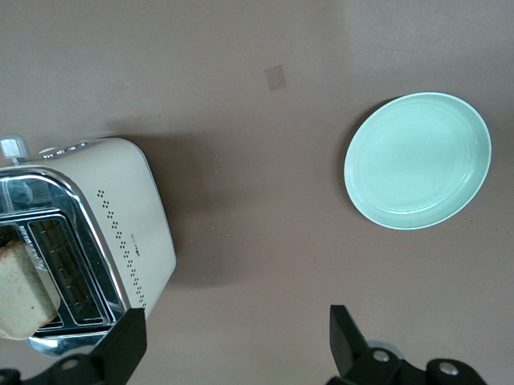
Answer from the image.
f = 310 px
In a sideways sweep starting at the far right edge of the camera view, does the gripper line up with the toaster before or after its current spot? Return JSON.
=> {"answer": "after"}
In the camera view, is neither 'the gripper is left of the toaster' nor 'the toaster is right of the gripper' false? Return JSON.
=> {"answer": "no"}
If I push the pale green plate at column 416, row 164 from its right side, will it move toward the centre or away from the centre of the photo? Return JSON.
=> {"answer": "toward the centre"}
